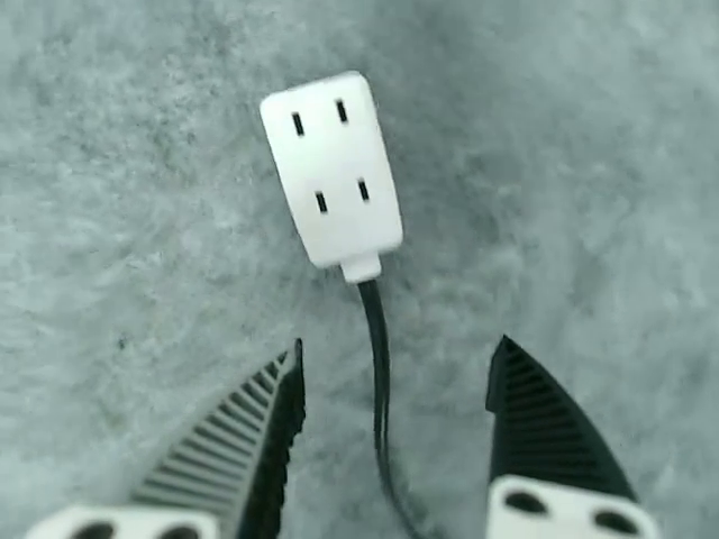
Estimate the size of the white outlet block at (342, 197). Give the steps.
Real size ≈ 5.1 cm
Edges: (310, 83), (366, 279)
Size in the image = √((366 − 310)² + (279 − 83)²) = 204 px
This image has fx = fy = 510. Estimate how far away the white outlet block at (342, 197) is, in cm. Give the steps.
Distance = focal length × real size / size in the image = 510 × 5.1 / 204 = 12.8 cm
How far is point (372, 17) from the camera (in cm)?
12.8
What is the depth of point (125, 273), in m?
0.144
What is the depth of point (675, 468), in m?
0.164
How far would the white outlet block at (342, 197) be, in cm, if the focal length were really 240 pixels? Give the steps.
Distance = focal length × real size / size in the image = 240 × 5.1 / 204 = 6.0 cm
